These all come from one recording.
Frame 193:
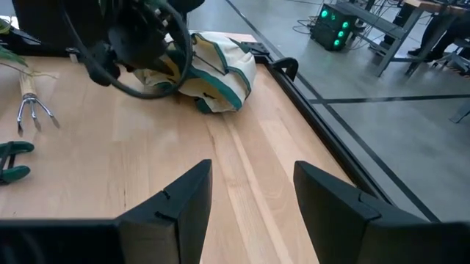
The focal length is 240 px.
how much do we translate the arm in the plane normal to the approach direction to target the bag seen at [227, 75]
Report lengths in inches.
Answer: 0.8 inches to the left and 0.1 inches up
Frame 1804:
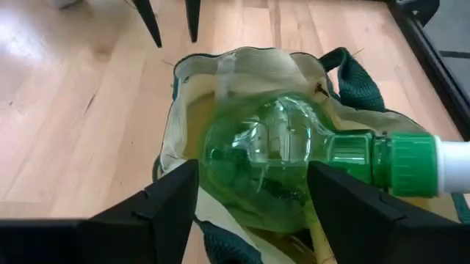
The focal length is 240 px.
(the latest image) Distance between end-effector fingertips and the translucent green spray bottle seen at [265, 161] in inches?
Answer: 0.6 inches
